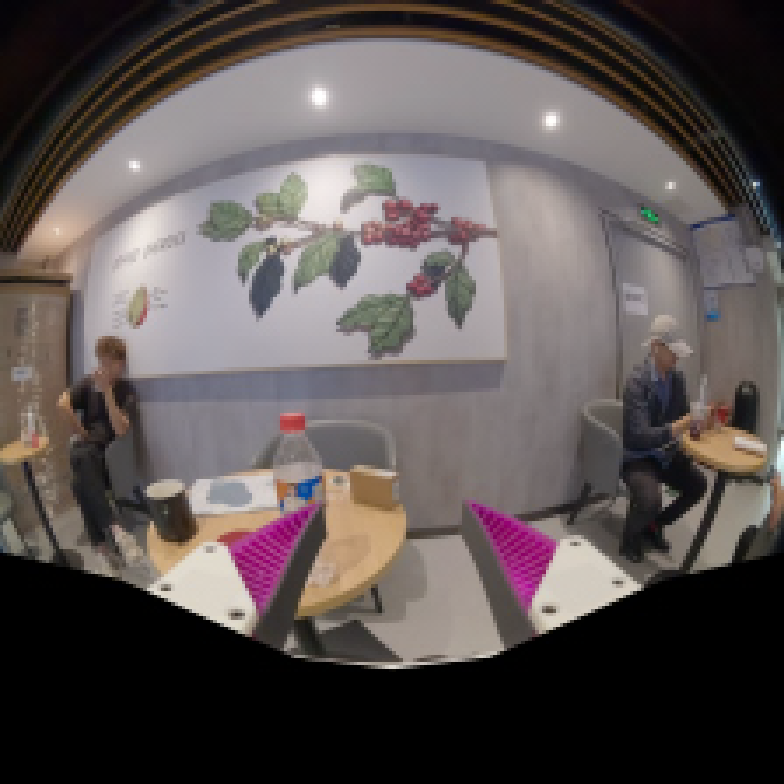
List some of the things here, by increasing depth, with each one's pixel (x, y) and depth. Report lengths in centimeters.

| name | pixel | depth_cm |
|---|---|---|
| plastic bottle with red cap | [299, 481] | 31.9 |
| black cup | [169, 505] | 39.3 |
| round wooden table | [362, 544] | 46.0 |
| small wooden box | [372, 488] | 59.8 |
| white printed paper | [243, 495] | 62.6 |
| gray chair | [341, 446] | 137.8 |
| coffee plant wall picture | [376, 257] | 141.8 |
| gray chair | [600, 421] | 153.6 |
| white printed paper | [635, 302] | 162.3 |

